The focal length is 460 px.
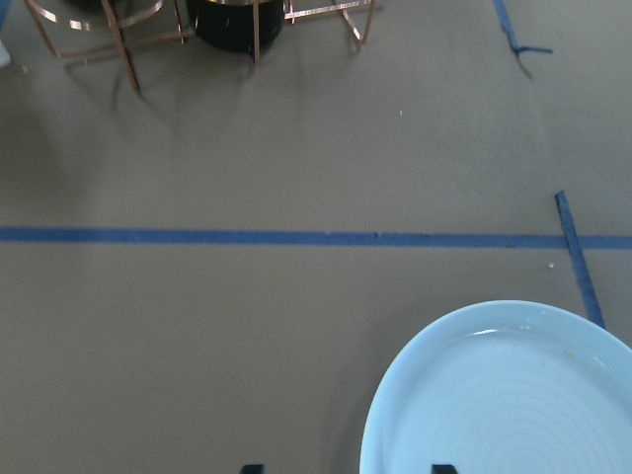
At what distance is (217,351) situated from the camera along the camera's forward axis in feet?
0.81

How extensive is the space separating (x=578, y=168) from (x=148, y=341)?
311 millimetres

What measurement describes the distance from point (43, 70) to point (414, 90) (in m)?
0.26

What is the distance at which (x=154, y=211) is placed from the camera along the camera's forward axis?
0.910 ft

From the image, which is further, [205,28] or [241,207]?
[205,28]

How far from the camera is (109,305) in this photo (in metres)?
0.25

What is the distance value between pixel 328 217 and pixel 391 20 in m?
0.19

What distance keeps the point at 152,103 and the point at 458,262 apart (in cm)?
22.8

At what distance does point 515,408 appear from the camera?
0.25m

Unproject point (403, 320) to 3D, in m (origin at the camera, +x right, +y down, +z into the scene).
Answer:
(0.051, 0.047, 0.267)

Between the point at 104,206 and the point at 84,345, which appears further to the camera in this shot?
the point at 104,206

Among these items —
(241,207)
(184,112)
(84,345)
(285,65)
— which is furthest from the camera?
(285,65)

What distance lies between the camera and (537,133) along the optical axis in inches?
13.46

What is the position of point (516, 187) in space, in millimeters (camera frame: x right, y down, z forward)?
(139, -36, 318)

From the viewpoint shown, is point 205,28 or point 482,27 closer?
point 205,28

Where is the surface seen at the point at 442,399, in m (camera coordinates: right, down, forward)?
(0.067, 0.085, 0.245)

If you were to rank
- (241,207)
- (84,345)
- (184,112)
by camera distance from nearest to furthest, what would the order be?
(84,345) < (241,207) < (184,112)

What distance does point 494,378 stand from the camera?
0.832 feet

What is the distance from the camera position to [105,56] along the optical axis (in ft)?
1.06

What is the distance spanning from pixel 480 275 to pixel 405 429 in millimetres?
106

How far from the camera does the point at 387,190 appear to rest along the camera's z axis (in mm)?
304

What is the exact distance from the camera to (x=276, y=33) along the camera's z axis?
34.6 centimetres

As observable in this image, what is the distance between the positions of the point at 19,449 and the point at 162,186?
157 millimetres
